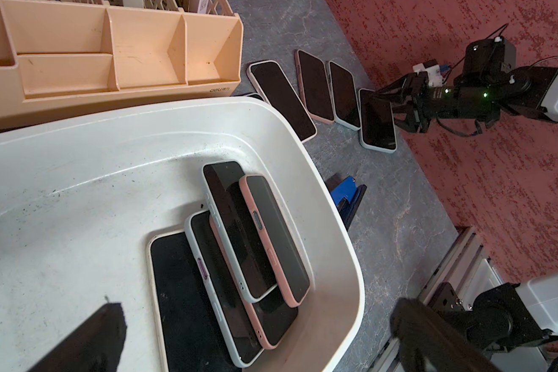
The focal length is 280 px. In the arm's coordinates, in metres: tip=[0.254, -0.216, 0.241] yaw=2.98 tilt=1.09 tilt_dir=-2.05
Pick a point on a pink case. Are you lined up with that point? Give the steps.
Pink case: pixel (287, 295)
Where the gripper would land if it went straight down: (135, 324)
Offset right in the picture ≈ 0.143 m
Offset up in the picture ≈ 0.026 m
Picture right, in the arm's axes = (cos(yaw), sin(yaw)) = (cos(2.98), sin(2.98)) = (-0.987, 0.161)
Picture up, in the arm's axes = (-sin(yaw), cos(yaw)) = (-0.161, -0.987)
Move = offset right · picture right + offset up · picture up = 0.143 · (-0.987, 0.161) + 0.026 · (-0.161, -0.987) = (-0.145, -0.003) m
Goal = tip + move = (0.254, -0.216) + (-0.145, -0.003) = (0.109, -0.219) m
Length of the move = √((-0.145)² + (-0.003)²) = 0.145 m
Lined up (within 0.02 m)? 0.145 ≥ 0.02, so no
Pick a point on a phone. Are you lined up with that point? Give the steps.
Phone: pixel (268, 78)
Where the gripper would land if it went straight down: (135, 324)
Offset right in the picture ≈ 0.143 m
Offset up in the picture ≈ 0.349 m
Picture right, in the arm's axes = (cos(yaw), sin(yaw)) = (cos(2.98), sin(2.98)) = (-0.987, 0.161)
Picture up, in the arm's axes = (-sin(yaw), cos(yaw)) = (-0.161, -0.987)
Move = offset right · picture right + offset up · picture up = 0.143 · (-0.987, 0.161) + 0.349 · (-0.161, -0.987) = (-0.197, -0.321) m
Goal = tip + move = (0.254, -0.216) + (-0.197, -0.321) = (0.057, -0.537) m
Length of the move = √((-0.197)² + (-0.321)²) = 0.377 m
Lined up (within 0.02 m)? 0.377 ≥ 0.02, so no
